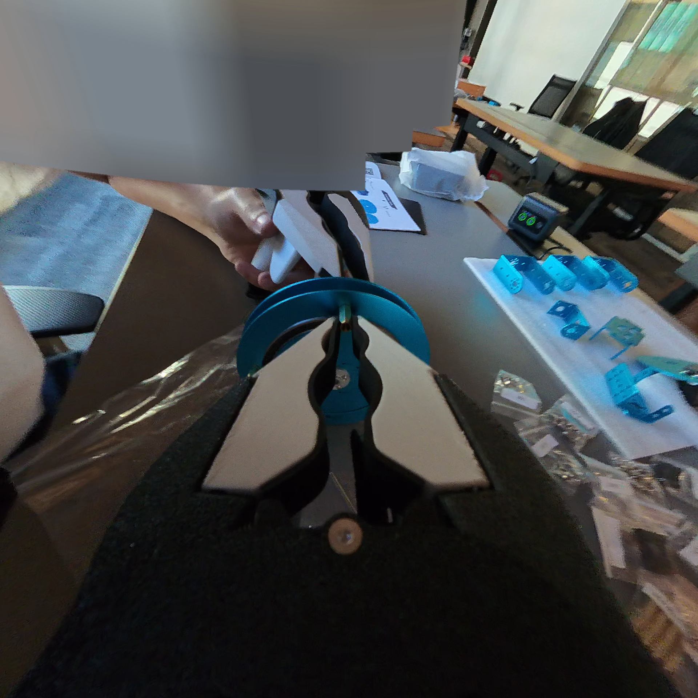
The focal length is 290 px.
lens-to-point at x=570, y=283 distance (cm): 43
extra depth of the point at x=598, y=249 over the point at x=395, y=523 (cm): 251
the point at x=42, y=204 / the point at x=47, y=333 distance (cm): 187
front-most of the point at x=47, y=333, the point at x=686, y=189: point at x=47, y=333
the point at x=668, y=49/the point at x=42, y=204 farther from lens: point at x=668, y=49
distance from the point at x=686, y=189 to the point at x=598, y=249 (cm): 153
